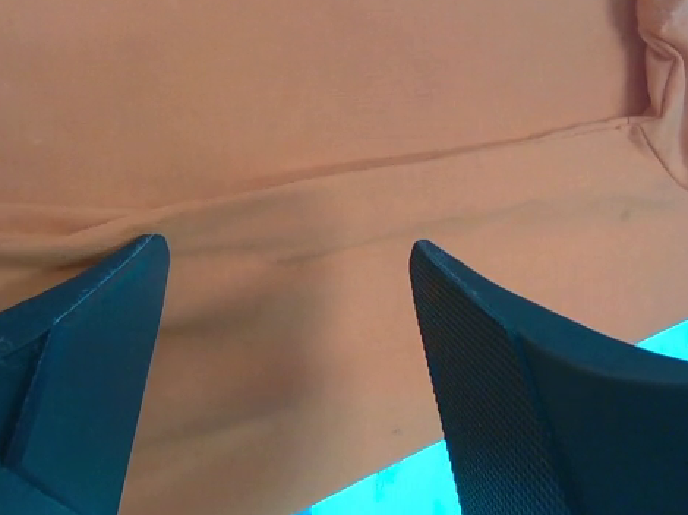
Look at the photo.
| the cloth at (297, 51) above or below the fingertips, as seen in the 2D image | above |
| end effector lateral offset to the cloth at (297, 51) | right: 4 millimetres |
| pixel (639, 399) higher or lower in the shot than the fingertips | lower |
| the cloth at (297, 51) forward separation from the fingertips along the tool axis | 59 millimetres |
